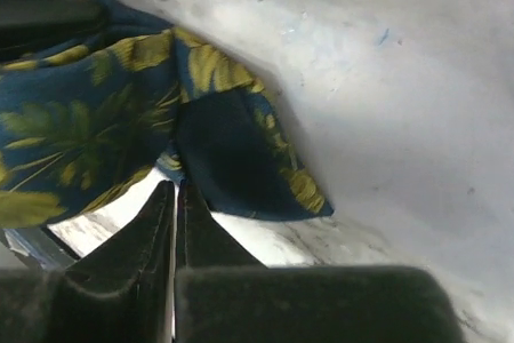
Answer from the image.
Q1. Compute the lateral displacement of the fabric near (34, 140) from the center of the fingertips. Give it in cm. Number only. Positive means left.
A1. 3.4

